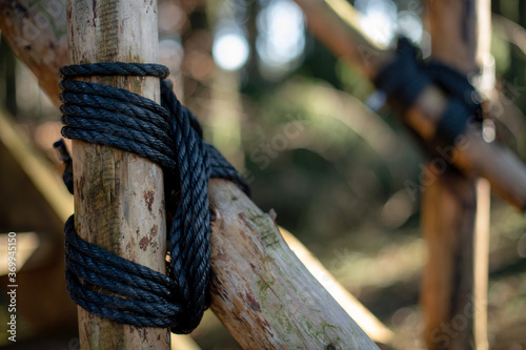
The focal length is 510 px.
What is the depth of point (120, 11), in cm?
43.3
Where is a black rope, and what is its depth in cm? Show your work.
Pixel: (182, 182)
Endpoints: (125, 64), (159, 325)
Apparent span = sqrt((159 - 125)^2 + (325 - 64)^2) = 263 px
True span: about 23.0 cm
Depth = focal length * true span / apparent span = 510 * 23.0 / 263 = 44.6 cm
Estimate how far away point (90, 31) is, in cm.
43.6
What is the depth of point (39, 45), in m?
0.519
